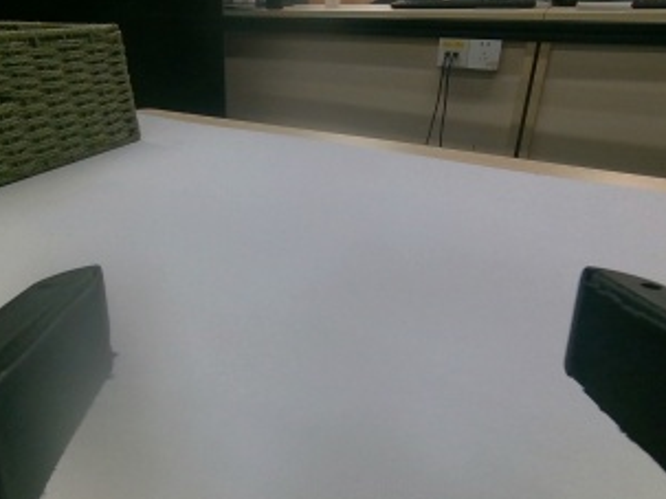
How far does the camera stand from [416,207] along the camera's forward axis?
0.369 metres

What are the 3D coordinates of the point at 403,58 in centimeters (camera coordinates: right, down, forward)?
(21.1, -58.2, 147.2)

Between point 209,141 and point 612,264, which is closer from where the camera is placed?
point 612,264

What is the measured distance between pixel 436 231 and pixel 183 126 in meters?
0.367

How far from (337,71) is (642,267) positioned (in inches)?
55.39

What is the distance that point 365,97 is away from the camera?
1569 mm

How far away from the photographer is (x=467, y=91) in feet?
4.758

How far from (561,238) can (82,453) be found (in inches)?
11.89

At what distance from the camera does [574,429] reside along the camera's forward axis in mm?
191

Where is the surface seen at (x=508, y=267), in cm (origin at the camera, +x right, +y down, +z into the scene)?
(10.5, 1.1, 29.6)

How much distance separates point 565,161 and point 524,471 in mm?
1442

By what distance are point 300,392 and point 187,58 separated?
1.339 m

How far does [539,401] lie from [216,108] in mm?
1409

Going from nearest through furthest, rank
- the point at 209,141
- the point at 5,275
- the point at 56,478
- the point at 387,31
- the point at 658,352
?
the point at 658,352
the point at 56,478
the point at 5,275
the point at 209,141
the point at 387,31

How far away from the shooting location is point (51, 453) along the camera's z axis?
67mm

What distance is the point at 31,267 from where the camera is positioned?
0.282 m

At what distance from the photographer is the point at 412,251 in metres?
0.309

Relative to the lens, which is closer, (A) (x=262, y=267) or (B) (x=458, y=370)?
(B) (x=458, y=370)

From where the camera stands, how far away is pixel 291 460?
0.173 metres

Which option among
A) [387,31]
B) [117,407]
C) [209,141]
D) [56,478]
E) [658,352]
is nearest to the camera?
[658,352]

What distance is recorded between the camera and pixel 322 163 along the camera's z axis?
45.2 cm

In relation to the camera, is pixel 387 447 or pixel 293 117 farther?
pixel 293 117

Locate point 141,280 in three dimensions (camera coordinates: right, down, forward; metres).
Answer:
(-0.113, 0.018, 0.273)
